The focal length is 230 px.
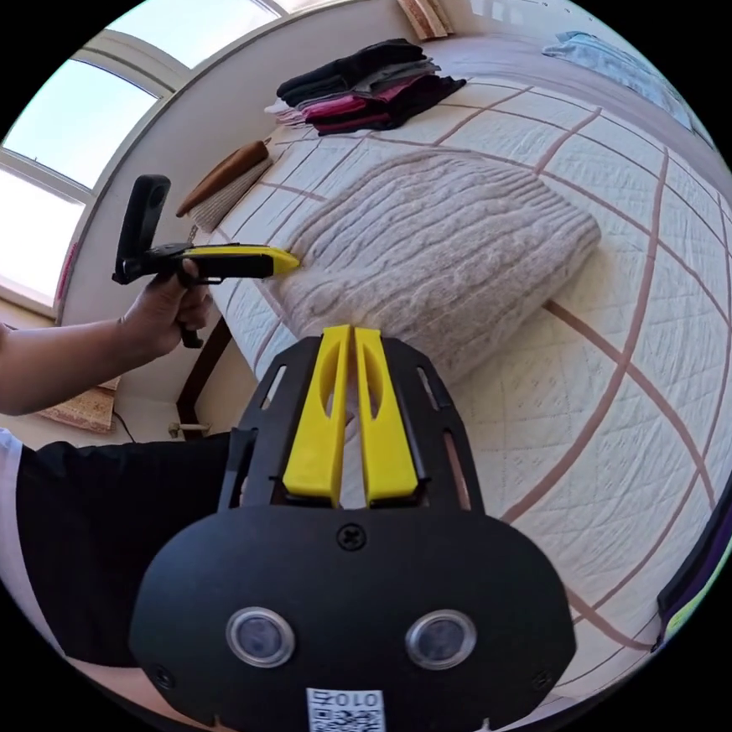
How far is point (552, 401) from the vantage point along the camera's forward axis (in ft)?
0.512

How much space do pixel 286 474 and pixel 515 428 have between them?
178 millimetres

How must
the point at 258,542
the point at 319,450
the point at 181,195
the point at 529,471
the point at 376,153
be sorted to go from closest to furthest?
the point at 258,542 < the point at 319,450 < the point at 529,471 < the point at 376,153 < the point at 181,195

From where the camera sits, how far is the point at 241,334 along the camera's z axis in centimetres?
36.4

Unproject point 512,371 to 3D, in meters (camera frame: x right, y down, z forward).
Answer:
(0.123, 0.005, 0.176)

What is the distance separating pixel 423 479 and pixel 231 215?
2.625ft

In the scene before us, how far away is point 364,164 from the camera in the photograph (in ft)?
1.062

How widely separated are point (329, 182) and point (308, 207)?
6.8 cm

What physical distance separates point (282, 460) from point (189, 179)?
1207 mm

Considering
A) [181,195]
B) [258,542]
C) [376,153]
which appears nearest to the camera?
[258,542]

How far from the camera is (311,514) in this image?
0.048 meters

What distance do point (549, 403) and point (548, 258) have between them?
0.116 metres

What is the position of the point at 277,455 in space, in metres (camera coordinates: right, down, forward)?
(-0.027, 0.028, 0.066)

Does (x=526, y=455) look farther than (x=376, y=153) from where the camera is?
No

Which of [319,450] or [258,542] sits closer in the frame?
[258,542]

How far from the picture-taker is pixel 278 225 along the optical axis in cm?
38.5

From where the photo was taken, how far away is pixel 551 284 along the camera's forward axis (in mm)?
150

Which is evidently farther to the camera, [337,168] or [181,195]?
[181,195]

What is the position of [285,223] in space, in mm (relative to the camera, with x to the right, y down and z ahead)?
(-149, -266, 375)

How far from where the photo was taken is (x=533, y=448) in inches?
6.10

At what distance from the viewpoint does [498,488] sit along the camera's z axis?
0.522ft

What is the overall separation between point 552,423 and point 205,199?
90.3 centimetres

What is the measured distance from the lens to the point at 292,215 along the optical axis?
37.3 centimetres
